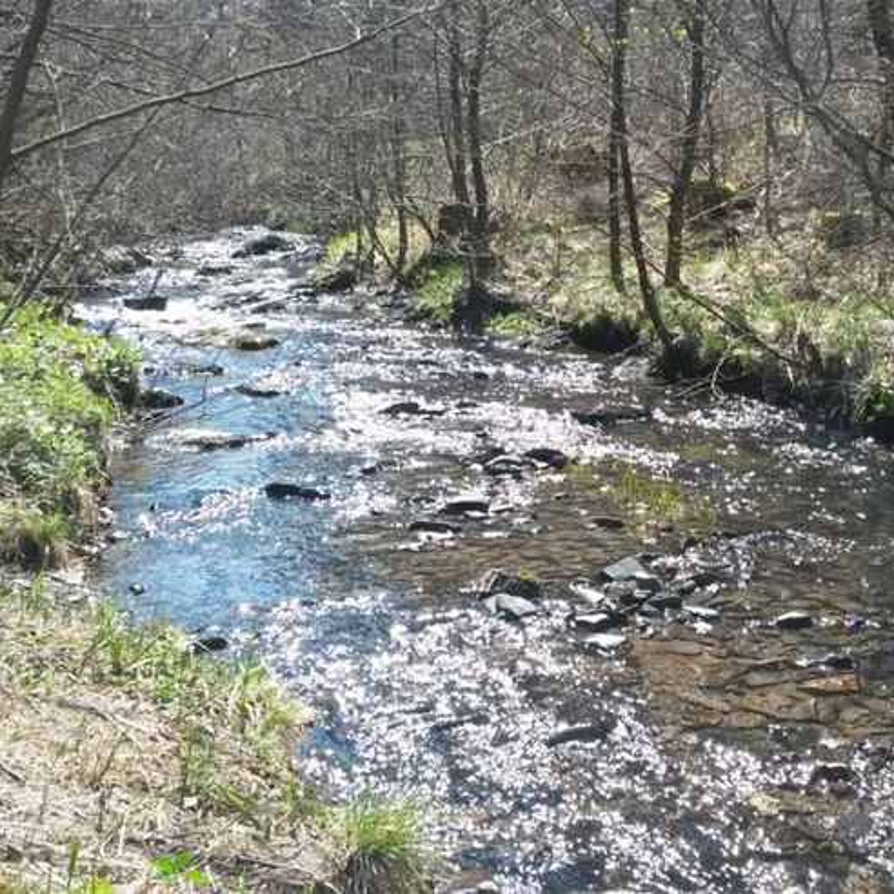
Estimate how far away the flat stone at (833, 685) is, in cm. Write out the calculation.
Edge pixels: (799, 689), (860, 682)
Actual span ≈ 37.3 cm
Span in the image = sqrt((860 - 799)^2 + (689 - 682)^2) = 61 px
Focal length ≈ 1210 px
Distance = focal length * actual span / span in the image = 1210 * 37.3 / 61 = 739.9 cm
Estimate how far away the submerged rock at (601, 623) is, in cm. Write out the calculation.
Edge pixels: (571, 620), (625, 620)
Actual span ≈ 36.9 cm
Span in the image = 625 - 571 = 54 px
Distance = focal length * actual span / span in the image = 1210 * 36.9 / 54 = 826.8 cm
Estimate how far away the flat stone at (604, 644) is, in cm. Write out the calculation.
Edge pixels: (580, 641), (627, 641)
Actual span ≈ 31.1 cm
Span in the image = 627 - 580 = 47 px
Distance = focal length * actual span / span in the image = 1210 * 31.1 / 47 = 800.7 cm
